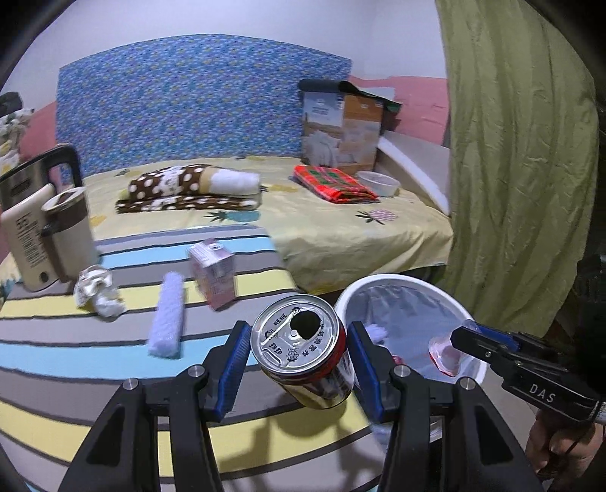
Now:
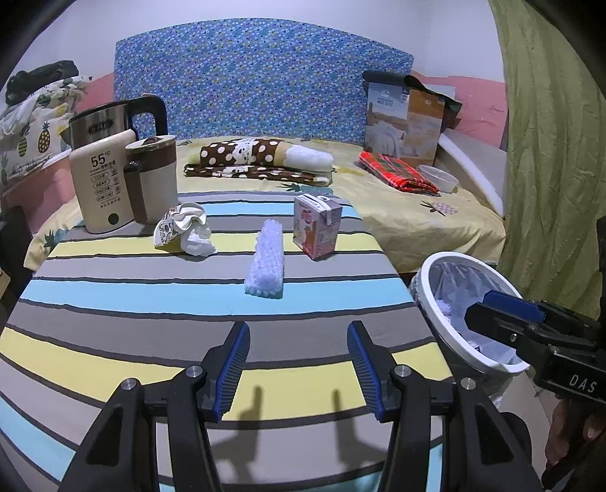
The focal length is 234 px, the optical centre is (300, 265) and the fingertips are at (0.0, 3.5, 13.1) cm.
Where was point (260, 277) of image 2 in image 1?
[156, 340]
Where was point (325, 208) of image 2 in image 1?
[212, 261]
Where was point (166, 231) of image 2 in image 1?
[80, 294]
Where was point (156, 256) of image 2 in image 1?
[78, 317]
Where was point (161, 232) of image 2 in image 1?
[78, 293]
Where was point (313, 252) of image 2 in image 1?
[212, 303]
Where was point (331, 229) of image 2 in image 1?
[224, 279]
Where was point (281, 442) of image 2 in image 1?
out of view
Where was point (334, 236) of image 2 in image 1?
[231, 284]
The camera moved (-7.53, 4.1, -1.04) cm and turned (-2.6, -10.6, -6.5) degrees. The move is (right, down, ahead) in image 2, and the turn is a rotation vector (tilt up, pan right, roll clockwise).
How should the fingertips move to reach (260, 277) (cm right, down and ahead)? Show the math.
Match in image 1: (156, 340)
Lens distortion: too large to triangulate
Depth ~ 23.6 cm
Right of the camera = (x - centre x) * depth / focal length = (260 - 300) * 23.6 / 234 = -4.0 cm
Down from the camera = (y - centre y) * depth / focal length = (277 - 265) * 23.6 / 234 = 1.2 cm
From the fingertips = (right, down, depth) - fingertips = (-4.0, 1.2, 23.6) - (0.0, 3.5, 13.1) = (-4.0, -2.3, 10.5) cm
Is that point where the fingertips would close? no
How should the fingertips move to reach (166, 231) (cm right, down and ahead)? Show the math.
Match in image 1: (80, 294)
Lens distortion: too large to triangulate
Depth ~ 26.9 cm
Right of the camera ~ -17.7 cm
Down from the camera ~ -4.4 cm
From the fingertips = (right, down, depth) - fingertips = (-17.7, -4.4, 26.9) - (0.0, 3.5, 13.1) = (-17.7, -7.9, 13.8) cm
Is that point where the fingertips would close? no
